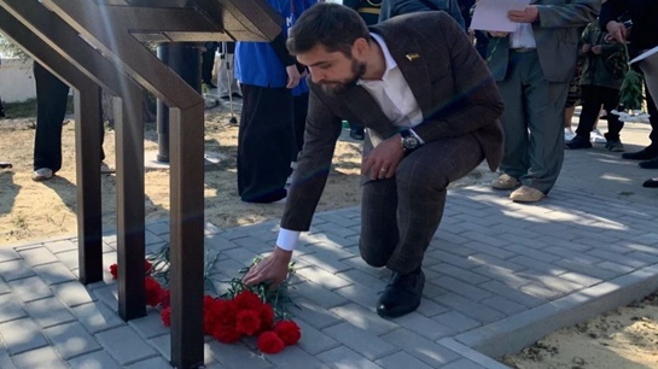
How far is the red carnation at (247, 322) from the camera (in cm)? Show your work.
Endpoints: (248, 309), (248, 336)
True size ≈ 9.8 cm
Size in pixels = 336 − 309 = 27 px
Focal length ≈ 660 px
Depth = focal length × true size ÷ size in pixels = 660 × 9.8 ÷ 27 = 239.6 cm
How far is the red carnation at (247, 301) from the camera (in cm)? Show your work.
Endpoints: (232, 301), (261, 300)
True size ≈ 11.0 cm
Size in pixels = √((261 − 232)² + (301 − 300)²) = 29 px
Depth = focal length × true size ÷ size in pixels = 660 × 11.0 ÷ 29 = 250.3 cm
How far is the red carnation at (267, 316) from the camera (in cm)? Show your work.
Endpoints: (266, 303), (267, 329)
True size ≈ 10.0 cm
Size in pixels = √((267 − 266)² + (329 − 303)²) = 26 px
Depth = focal length × true size ÷ size in pixels = 660 × 10.0 ÷ 26 = 253.8 cm
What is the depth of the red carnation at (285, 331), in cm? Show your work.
Endpoints: (278, 320), (297, 343)
True size ≈ 10.8 cm
Size in pixels = √((297 − 278)² + (343 − 320)²) = 30 px
Depth = focal length × true size ÷ size in pixels = 660 × 10.8 ÷ 30 = 237.6 cm
